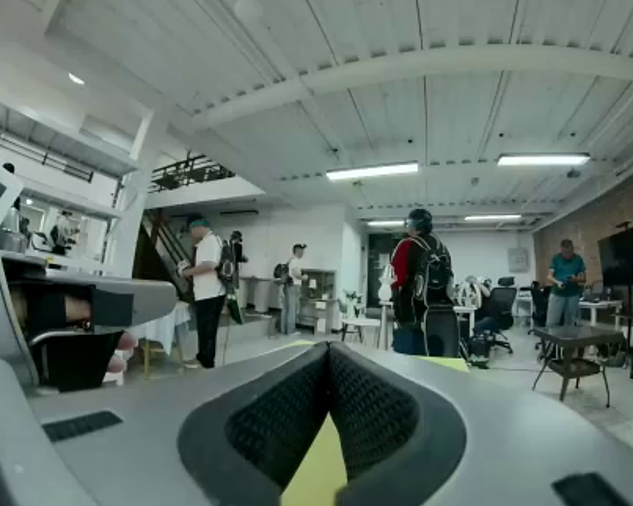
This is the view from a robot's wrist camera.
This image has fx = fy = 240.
(1) Find the depth of point <537, 145>.
Solution: around 214 centimeters
(2) Point <391, 21> and point <332, 154>: which of them is farther from the lens?
Solution: point <332, 154>
(3) Using depth, how far is point <537, 145> from point <446, 230>?
Solution: around 313 centimeters
